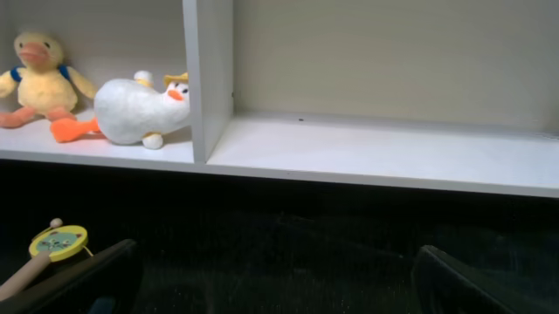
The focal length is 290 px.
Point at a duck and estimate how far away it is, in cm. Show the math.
Location: (45, 78)
Opposite edges: (48, 36), (48, 119)
Span in pixels = 119 - 36 = 83 px
Actual span ≈ 11.5 cm
Distance = focal length · actual span / span in pixels = 290 · 11.5 / 83 = 40.2 cm
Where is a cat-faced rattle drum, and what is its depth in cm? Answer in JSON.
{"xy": [61, 241], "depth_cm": 29.9}
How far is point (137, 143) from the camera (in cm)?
33.8
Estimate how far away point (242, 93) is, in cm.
47.0
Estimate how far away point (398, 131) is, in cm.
43.6
